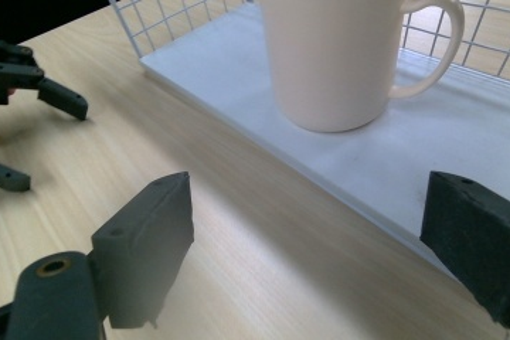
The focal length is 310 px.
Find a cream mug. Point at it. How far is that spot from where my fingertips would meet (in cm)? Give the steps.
Where the fingertips would meet: pixel (304, 187), depth ~ 11.2 cm
Cream mug: pixel (335, 64), depth ~ 17.1 cm
Ahead = object depth - fingertip depth = 17.1 - 11.2 = 5.9 cm
Right of the fingertips ~ 2.2 cm
Down from the fingertips ~ -6.5 cm
Distance = sqrt(ahead**2 + right**2 + down**2) = sqrt(5.9**2 + 2.2**2 + (-6.5)**2) = 9.0 cm
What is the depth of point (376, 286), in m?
0.158
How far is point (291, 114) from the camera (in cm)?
21.5
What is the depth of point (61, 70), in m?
0.353
